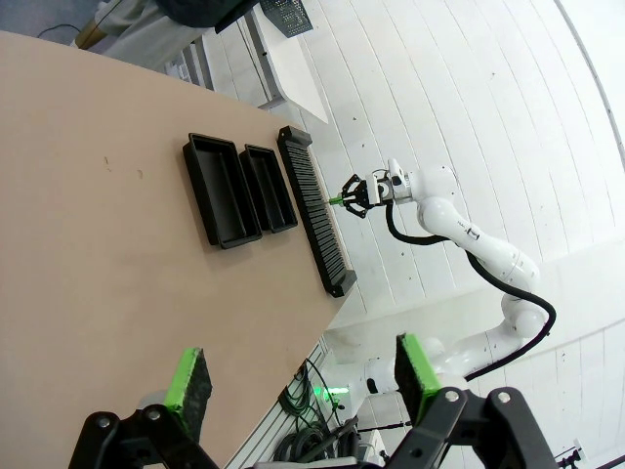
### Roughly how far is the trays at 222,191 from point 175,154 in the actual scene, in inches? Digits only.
4.8

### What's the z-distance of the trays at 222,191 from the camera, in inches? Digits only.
23.9

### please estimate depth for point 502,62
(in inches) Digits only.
66.9

